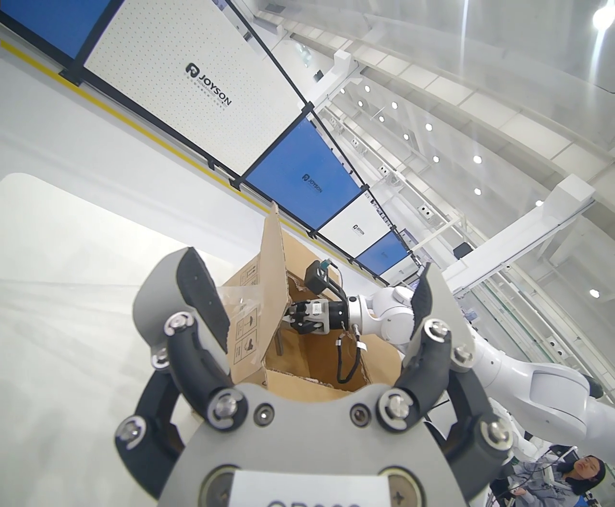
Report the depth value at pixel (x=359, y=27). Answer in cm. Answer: Close to 730.7 centimetres.
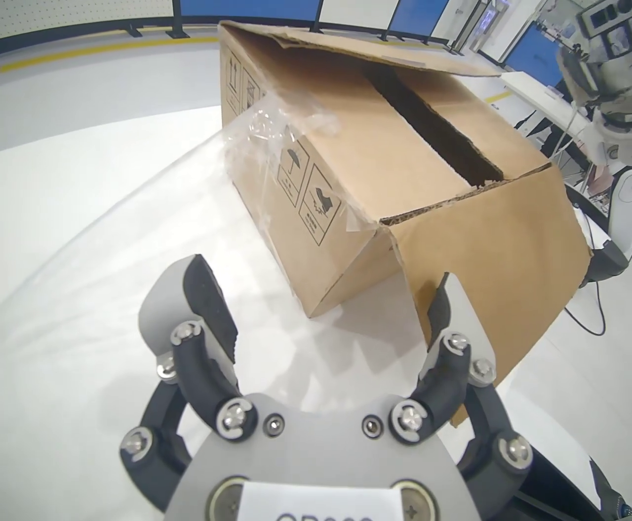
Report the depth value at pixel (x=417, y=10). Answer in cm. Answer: Close to 297.2 centimetres.
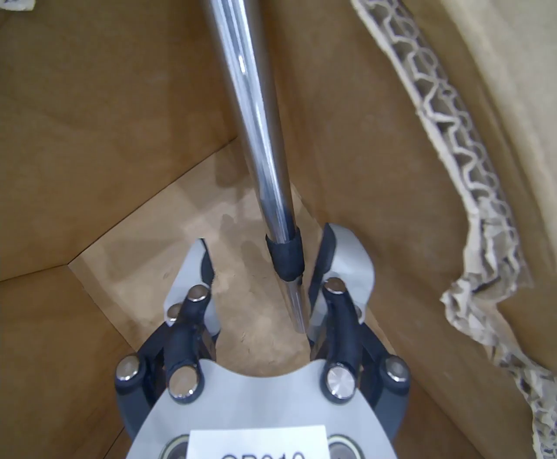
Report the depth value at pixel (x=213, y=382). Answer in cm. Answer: Close to 6.2 centimetres.
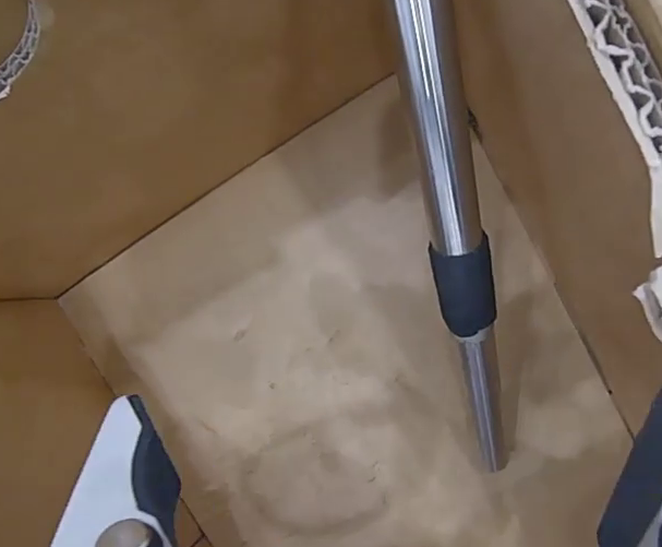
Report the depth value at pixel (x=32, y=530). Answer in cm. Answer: Close to 19.9 centimetres.
